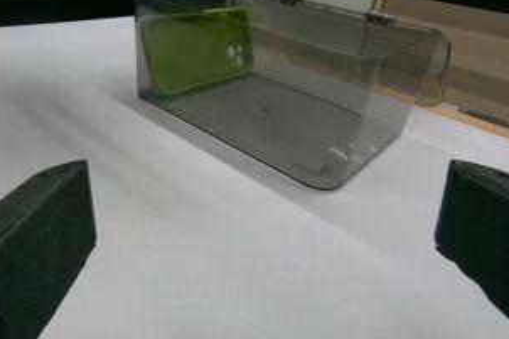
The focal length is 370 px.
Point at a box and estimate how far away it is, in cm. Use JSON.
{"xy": [295, 76], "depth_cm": 23.6}
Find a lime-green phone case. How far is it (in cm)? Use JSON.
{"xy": [196, 44], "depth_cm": 28.4}
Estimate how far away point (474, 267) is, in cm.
8.0
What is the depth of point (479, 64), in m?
1.24
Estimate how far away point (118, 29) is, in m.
0.58
